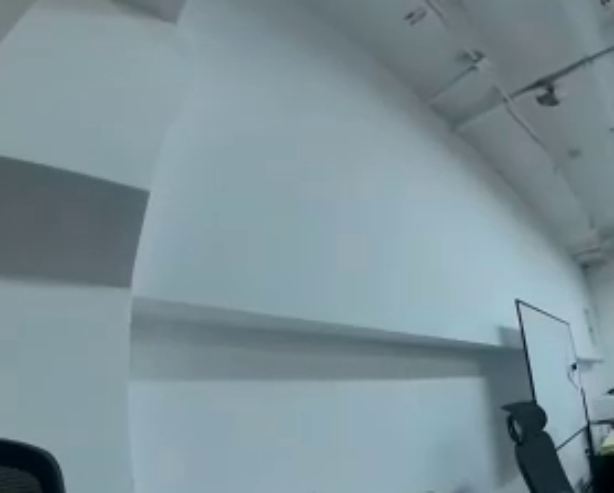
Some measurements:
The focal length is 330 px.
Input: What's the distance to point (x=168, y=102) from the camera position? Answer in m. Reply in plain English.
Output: Maybe 0.76 metres.
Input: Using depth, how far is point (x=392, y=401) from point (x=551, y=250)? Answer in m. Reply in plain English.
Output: 3.04 metres
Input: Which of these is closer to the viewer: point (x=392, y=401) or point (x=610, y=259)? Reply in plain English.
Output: It's point (x=392, y=401).
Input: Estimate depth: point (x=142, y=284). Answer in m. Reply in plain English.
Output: Maybe 0.74 metres.
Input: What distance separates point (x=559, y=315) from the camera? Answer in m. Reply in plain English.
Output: It's 2.49 metres away.
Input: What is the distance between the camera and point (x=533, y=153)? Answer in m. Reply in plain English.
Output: Approximately 2.39 metres.
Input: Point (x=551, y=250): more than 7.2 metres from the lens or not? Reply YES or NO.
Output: NO
